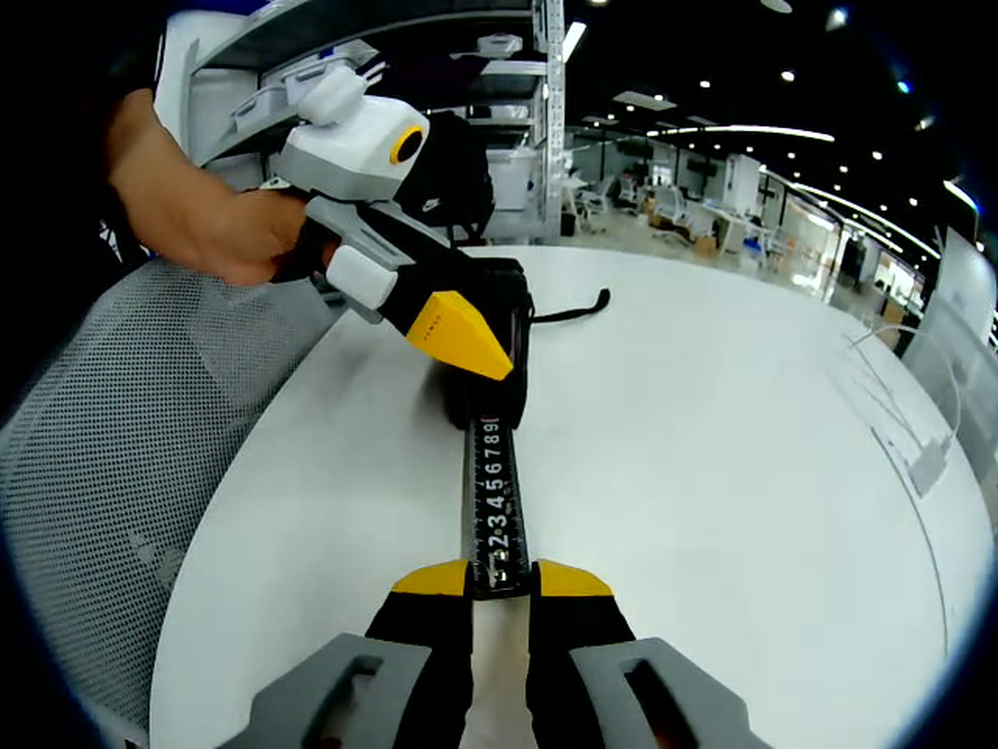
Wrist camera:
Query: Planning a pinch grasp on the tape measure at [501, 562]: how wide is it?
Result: Roughly 2.1 cm.
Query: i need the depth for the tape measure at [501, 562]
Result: Roughly 11.3 cm.
